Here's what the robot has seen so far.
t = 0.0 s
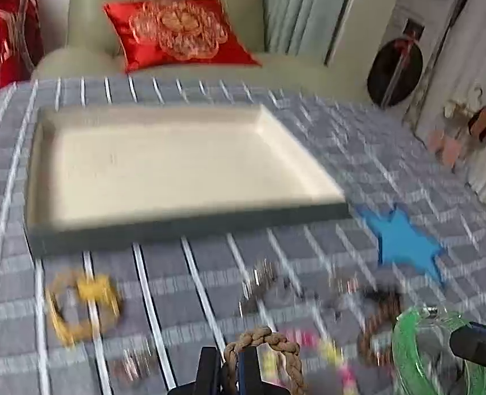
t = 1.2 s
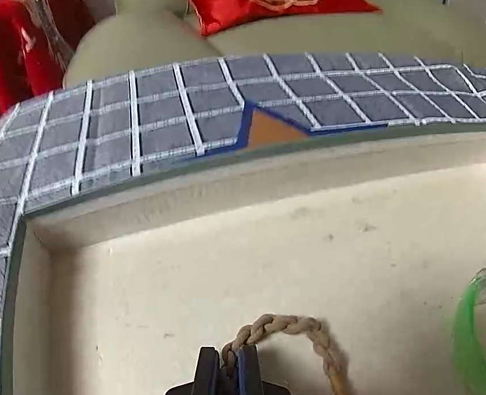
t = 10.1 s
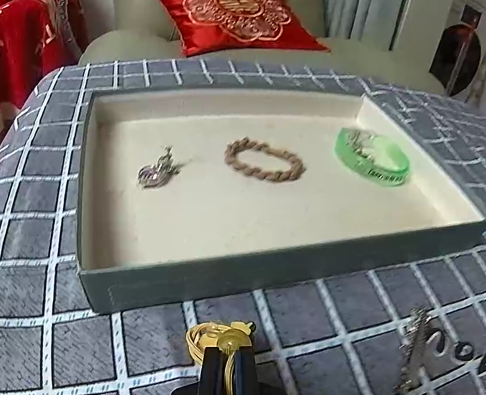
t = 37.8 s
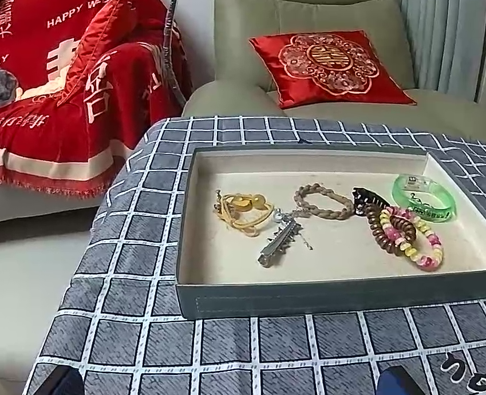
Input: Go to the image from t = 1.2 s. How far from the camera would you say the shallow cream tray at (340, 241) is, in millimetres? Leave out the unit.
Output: 160
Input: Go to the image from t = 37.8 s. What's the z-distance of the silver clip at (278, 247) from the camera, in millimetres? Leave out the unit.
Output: 290
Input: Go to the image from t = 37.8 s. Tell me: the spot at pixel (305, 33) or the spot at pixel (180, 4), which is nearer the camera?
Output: spot at pixel (305, 33)
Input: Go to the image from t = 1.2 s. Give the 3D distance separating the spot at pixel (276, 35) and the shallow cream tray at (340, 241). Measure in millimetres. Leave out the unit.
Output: 547
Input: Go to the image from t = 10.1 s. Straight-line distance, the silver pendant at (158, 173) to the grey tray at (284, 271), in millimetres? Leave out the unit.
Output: 119
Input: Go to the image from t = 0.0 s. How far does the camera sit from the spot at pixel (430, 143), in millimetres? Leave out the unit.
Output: 2234
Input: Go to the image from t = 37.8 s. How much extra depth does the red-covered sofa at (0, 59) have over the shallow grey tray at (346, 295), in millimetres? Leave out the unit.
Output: 1014
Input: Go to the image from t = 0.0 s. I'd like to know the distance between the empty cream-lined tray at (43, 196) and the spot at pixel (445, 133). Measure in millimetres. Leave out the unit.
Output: 2561
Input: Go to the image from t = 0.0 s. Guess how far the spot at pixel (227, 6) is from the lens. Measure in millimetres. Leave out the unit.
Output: 1265
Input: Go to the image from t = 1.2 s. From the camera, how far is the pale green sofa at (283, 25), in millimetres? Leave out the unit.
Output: 634
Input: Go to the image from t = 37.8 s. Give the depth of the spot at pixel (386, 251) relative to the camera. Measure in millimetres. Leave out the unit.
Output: 289
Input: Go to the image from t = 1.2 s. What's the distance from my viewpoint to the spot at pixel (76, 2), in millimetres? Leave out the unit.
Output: 1009
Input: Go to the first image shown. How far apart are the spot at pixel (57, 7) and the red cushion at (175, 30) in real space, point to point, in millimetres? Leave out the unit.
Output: 791
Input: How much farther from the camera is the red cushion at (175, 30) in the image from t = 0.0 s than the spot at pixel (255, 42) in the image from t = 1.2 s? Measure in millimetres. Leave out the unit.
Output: 387
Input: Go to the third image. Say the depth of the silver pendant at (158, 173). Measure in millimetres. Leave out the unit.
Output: 249
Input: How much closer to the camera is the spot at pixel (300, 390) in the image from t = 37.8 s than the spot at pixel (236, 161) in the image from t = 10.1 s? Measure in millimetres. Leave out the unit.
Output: 85
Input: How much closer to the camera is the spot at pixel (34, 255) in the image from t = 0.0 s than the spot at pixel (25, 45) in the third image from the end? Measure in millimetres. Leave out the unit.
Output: 310
